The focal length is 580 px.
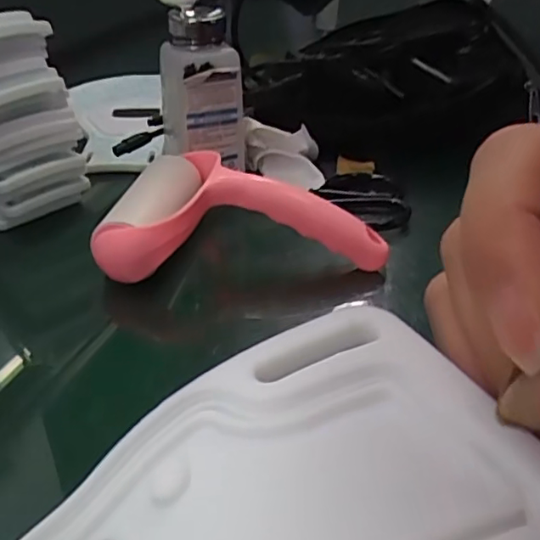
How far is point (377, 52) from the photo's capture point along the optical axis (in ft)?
1.69

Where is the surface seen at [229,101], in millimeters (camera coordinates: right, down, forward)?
(-29, -119, 416)

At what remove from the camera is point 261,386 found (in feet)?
0.35

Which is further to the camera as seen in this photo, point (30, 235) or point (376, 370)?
point (30, 235)

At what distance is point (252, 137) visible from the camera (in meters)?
0.46

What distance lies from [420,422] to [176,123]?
37.8 centimetres

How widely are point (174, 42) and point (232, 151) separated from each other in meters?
0.09

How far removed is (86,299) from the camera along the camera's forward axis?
1.522ft

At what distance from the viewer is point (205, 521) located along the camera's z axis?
0.09 m

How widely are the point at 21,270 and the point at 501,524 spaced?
40.8 centimetres

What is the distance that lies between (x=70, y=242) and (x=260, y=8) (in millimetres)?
733

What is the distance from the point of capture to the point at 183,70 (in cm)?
39.5

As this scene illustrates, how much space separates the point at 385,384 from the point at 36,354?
0.42 metres

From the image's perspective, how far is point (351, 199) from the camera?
1.450 ft

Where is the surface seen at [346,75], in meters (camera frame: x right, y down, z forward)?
(0.067, -0.170, 0.520)

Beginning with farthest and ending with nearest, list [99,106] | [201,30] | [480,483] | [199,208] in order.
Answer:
[99,106] > [201,30] > [199,208] > [480,483]

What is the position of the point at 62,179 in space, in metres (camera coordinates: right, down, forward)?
(-0.148, -0.065, 0.412)

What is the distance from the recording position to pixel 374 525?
80mm

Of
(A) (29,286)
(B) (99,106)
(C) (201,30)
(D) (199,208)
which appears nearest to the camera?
(D) (199,208)

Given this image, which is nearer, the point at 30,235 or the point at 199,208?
the point at 199,208

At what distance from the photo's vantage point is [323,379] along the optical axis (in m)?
0.11

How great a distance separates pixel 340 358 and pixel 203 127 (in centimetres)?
33.7

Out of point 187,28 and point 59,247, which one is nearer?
point 187,28
